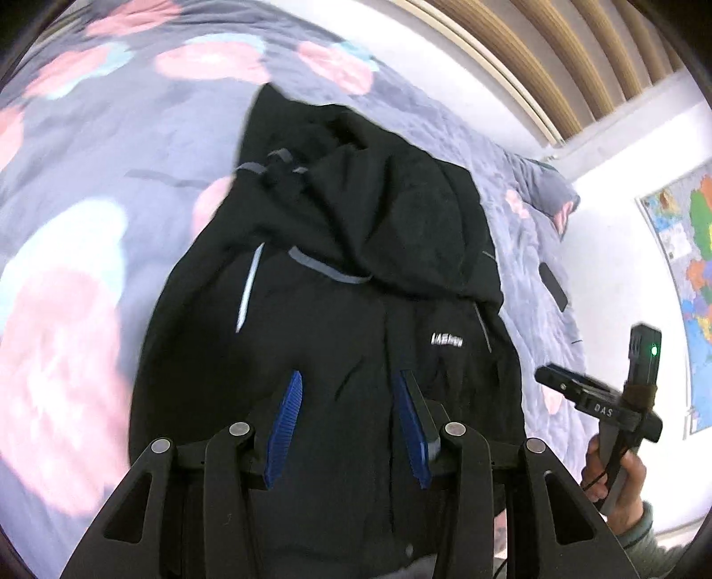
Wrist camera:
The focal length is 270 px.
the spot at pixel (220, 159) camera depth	29.3 centimeters.
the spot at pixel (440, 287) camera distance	32.0 centimeters.
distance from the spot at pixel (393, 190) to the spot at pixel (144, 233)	28.2 centimeters.
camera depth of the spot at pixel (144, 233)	21.9 centimeters.
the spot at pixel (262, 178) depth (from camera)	28.5 centimeters.
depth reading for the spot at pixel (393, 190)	30.2 centimeters.
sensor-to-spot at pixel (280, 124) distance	33.2 centimeters.
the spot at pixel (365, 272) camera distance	30.7 centimeters.
